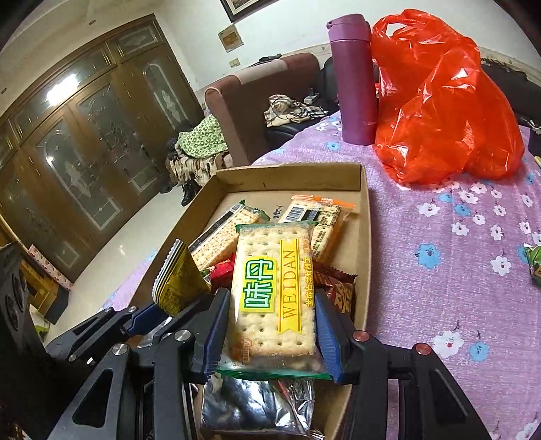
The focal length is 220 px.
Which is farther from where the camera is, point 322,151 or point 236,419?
point 322,151

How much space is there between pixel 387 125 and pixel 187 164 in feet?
6.654

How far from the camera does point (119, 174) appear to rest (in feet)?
7.642

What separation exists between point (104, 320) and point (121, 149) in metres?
2.993

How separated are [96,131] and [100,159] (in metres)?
0.381

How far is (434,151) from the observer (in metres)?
0.193

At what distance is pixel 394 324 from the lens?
0.131m

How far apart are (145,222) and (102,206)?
74.7 centimetres

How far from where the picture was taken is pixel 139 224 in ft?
7.603

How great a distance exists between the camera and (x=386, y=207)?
0.216 m

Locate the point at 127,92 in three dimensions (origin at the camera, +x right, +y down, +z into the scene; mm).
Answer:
(-1865, -1733, 2056)

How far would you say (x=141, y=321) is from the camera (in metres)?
0.119

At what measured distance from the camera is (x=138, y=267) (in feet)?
0.910

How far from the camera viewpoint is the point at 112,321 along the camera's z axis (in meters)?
0.111

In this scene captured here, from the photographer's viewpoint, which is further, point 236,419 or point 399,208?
point 399,208

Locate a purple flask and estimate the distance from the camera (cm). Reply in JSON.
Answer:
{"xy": [354, 77], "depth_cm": 26.0}

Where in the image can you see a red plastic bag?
(439, 98)

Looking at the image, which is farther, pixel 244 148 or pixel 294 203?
pixel 244 148

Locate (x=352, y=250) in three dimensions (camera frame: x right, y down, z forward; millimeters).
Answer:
(76, 28, 191)

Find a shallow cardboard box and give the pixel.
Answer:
(363,212)
